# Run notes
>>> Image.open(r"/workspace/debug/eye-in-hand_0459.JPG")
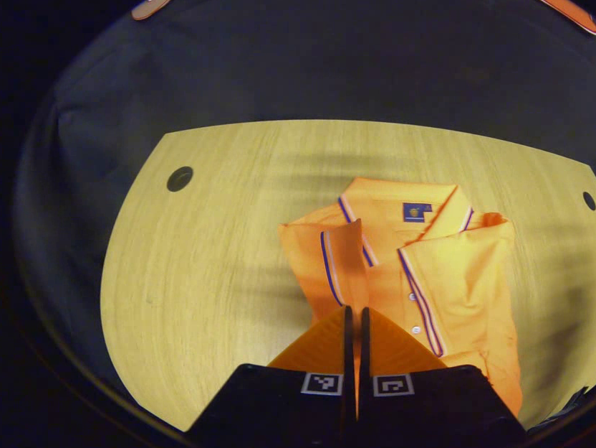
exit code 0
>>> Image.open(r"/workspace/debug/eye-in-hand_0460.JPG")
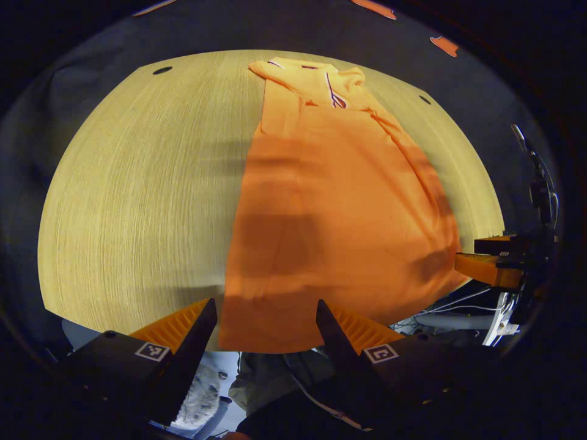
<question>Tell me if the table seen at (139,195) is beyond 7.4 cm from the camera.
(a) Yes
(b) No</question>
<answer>(a) Yes</answer>
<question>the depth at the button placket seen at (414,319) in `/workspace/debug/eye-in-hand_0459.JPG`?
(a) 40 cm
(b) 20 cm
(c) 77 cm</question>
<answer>(b) 20 cm</answer>
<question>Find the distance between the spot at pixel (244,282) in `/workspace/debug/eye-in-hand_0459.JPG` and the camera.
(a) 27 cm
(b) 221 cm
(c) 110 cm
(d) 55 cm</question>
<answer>(a) 27 cm</answer>
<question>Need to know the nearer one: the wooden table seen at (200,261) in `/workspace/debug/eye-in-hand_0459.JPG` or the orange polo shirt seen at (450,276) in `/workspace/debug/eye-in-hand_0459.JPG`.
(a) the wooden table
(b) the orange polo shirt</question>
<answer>(b) the orange polo shirt</answer>
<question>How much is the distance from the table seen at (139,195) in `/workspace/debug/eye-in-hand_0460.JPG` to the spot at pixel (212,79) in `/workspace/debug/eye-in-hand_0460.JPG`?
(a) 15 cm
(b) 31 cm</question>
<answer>(b) 31 cm</answer>
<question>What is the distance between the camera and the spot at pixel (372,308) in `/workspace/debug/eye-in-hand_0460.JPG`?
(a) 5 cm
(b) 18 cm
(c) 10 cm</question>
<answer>(b) 18 cm</answer>
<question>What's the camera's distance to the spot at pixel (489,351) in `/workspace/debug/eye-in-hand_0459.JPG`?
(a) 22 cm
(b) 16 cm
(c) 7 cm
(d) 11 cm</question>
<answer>(b) 16 cm</answer>
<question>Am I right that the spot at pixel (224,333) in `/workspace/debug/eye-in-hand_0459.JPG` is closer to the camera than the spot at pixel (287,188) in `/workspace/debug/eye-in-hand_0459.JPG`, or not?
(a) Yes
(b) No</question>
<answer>(a) Yes</answer>
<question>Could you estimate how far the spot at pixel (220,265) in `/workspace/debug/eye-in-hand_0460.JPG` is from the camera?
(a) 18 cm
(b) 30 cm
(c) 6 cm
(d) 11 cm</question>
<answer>(a) 18 cm</answer>
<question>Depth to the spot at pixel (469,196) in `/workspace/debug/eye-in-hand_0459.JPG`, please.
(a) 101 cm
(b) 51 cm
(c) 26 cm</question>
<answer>(c) 26 cm</answer>
